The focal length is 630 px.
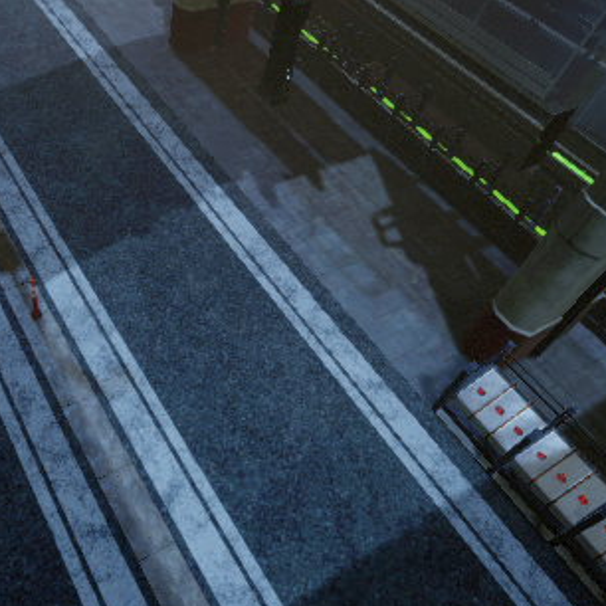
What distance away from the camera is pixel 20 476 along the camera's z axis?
8323mm

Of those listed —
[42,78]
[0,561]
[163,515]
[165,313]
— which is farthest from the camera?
[42,78]

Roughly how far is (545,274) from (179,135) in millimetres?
7922

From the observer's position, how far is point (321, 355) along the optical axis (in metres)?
11.0

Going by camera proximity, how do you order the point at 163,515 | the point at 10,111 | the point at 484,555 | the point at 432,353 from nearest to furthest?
the point at 163,515
the point at 484,555
the point at 432,353
the point at 10,111

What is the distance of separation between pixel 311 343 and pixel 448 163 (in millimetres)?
5504

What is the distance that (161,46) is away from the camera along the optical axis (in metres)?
15.8

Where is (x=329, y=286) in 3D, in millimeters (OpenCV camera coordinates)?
(410, -333, 12053)

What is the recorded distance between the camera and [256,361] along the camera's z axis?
34.7 feet

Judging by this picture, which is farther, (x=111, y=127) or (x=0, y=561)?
(x=111, y=127)

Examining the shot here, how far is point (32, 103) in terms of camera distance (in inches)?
519

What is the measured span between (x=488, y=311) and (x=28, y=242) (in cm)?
801

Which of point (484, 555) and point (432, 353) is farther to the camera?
point (432, 353)

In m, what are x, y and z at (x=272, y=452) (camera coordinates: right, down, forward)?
(-0.52, 2.22, 9.65)

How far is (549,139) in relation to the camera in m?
14.4

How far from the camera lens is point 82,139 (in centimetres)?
1287

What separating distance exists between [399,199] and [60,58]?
343 inches

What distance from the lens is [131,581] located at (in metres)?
8.00

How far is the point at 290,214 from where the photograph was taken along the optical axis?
12989mm

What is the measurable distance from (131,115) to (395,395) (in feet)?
27.3

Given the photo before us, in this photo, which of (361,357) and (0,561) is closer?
(0,561)

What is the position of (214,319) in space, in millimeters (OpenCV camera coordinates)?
(-1567, 278, 10870)

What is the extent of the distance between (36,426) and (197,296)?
11.8 feet
